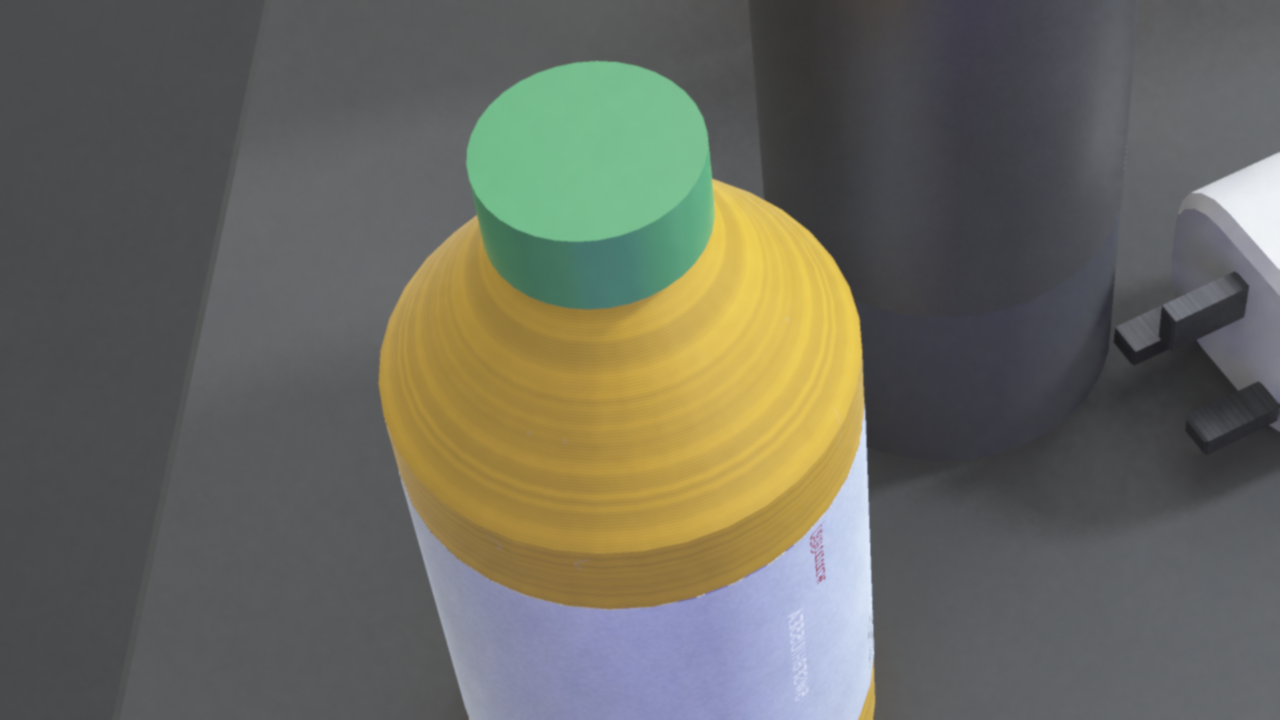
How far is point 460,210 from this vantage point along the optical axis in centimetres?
49.5

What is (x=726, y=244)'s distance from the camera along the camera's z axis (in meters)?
0.333

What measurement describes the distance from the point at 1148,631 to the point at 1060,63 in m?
0.102

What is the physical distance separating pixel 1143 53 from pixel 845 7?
5.96 inches

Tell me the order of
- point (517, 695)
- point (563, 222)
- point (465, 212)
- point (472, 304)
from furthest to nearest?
point (465, 212)
point (517, 695)
point (472, 304)
point (563, 222)

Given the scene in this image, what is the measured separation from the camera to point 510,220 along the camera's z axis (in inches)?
12.39

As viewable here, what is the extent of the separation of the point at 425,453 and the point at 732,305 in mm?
46

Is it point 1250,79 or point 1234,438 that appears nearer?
point 1234,438

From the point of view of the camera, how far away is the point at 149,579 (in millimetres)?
449

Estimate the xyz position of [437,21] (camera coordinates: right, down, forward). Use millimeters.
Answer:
(-41, -69, 527)

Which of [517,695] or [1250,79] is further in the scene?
[1250,79]

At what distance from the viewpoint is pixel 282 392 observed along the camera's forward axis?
1.549ft

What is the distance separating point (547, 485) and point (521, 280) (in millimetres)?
28

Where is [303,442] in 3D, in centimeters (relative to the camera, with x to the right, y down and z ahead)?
(-6.0, 1.5, 46.5)

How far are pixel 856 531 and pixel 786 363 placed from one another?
0.133 ft

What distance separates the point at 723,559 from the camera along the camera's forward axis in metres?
0.339

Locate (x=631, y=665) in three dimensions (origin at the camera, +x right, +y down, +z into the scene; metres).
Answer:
(-0.001, 0.042, 0.354)

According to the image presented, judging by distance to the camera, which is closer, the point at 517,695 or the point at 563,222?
the point at 563,222

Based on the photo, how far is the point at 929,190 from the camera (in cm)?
39.4

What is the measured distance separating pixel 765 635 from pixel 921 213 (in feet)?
0.254

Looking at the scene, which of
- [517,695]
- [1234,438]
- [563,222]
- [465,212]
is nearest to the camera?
[563,222]

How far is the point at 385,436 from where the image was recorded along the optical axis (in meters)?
0.464

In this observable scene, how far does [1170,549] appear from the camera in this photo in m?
0.434
